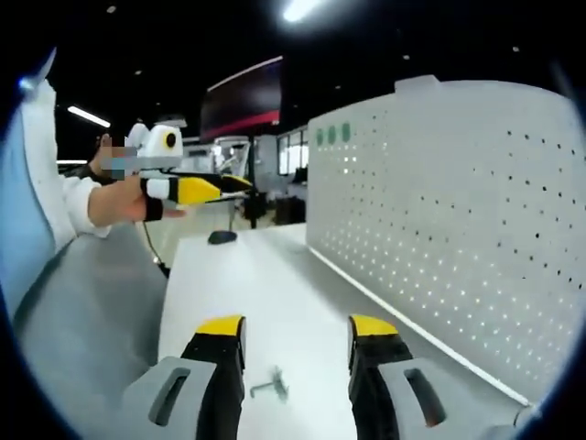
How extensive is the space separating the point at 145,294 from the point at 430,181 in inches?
20.02

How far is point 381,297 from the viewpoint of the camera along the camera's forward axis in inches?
12.53

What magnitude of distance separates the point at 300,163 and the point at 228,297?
513.8 centimetres

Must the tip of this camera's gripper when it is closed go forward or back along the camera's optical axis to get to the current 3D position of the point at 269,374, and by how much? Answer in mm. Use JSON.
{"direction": "forward", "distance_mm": 58}

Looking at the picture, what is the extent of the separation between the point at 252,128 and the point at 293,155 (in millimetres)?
4679

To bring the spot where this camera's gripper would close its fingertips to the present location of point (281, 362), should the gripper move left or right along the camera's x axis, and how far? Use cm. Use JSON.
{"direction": "left", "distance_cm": 3.1}

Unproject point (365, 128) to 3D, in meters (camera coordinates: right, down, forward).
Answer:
(0.127, -0.179, 0.307)

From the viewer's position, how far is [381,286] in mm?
319

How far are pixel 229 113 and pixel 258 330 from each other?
3.090ft

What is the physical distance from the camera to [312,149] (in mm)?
484

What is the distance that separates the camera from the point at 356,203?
1.190 feet

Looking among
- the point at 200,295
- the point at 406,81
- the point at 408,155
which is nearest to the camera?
the point at 408,155

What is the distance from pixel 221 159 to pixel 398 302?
17.991ft

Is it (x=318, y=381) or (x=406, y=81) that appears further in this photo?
(x=406, y=81)

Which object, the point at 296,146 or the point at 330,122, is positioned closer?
the point at 330,122

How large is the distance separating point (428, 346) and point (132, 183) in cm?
49.1

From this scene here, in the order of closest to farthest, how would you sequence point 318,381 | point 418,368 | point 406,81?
point 418,368
point 318,381
point 406,81

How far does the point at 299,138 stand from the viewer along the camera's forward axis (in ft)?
16.499

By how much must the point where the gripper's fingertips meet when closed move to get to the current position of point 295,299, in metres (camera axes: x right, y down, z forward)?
(-0.014, 0.080, 0.216)

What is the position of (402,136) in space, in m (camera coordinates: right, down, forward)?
(0.161, -0.138, 0.241)

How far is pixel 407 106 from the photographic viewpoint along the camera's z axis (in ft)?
0.708

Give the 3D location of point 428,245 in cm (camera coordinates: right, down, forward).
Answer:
(18.6, 2.6, 22.6)

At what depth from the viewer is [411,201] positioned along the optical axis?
24.9 centimetres

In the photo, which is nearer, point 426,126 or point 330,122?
point 426,126

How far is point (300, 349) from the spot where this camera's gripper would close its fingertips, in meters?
0.153

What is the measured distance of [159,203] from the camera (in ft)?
0.791

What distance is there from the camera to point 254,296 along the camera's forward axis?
0.345 m
